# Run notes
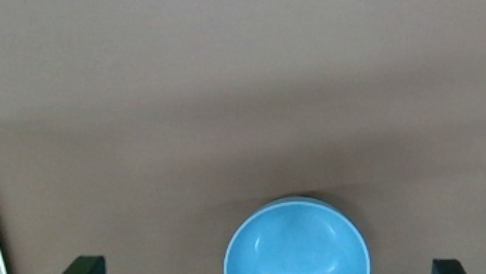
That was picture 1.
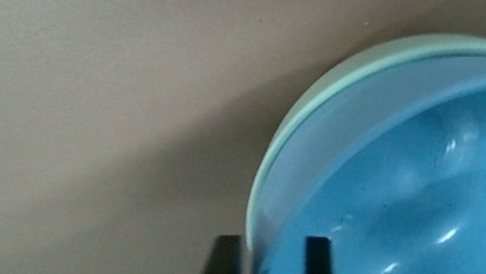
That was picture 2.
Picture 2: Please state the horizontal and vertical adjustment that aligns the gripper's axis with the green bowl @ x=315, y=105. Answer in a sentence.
The horizontal and vertical correction to target the green bowl @ x=315, y=105 is 0.5 inches right and 1.8 inches up.
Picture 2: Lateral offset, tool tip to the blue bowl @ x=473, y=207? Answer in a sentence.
The side-to-side move that centers the gripper on the blue bowl @ x=473, y=207 is 3.1 inches right.
